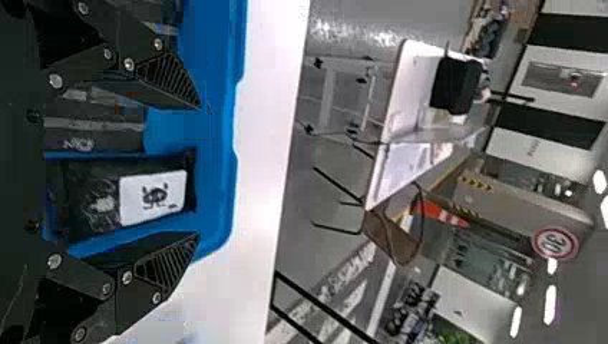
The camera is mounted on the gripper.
**Question:** i need the depth for pixel x=549, y=83
(Unit: feet) Use a full sentence.
**Answer:** Relative to the camera, pixel x=549, y=83 sits at a depth of 23.2 feet.

**Question:** From where this photo was taken, how far away is pixel x=307, y=188, in feet? Use a full sentence.
**Answer:** Along the camera's viewing axis, pixel x=307, y=188 is 7.2 feet out.

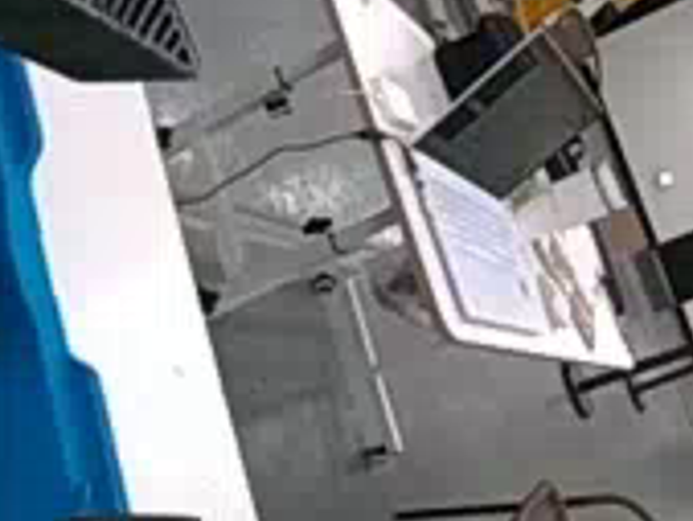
**Question:** i need the depth for pixel x=473, y=293
(Unit: feet) Use a full sentence.
**Answer:** Relative to the camera, pixel x=473, y=293 sits at a depth of 3.9 feet.

**Question:** From where this photo was taken, how far away is pixel x=297, y=445, in feet? Use a full sentence.
**Answer:** Along the camera's viewing axis, pixel x=297, y=445 is 6.8 feet out.

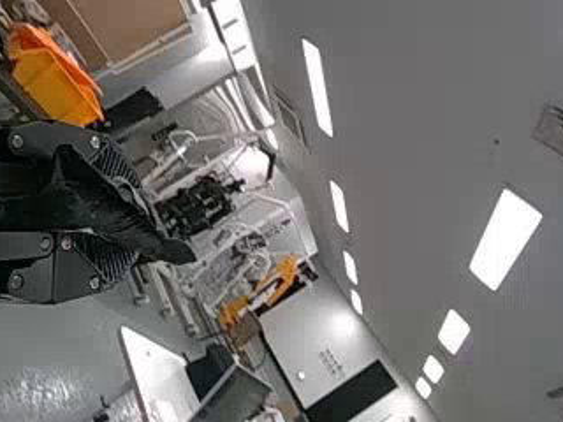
**Question:** i need the depth for pixel x=190, y=377
(Unit: feet) Use a full sentence.
**Answer:** Relative to the camera, pixel x=190, y=377 sits at a depth of 4.2 feet.

**Question:** From where this photo was taken, how far away is pixel x=139, y=123, in feet? Use a full sentence.
**Answer:** Along the camera's viewing axis, pixel x=139, y=123 is 16.1 feet out.

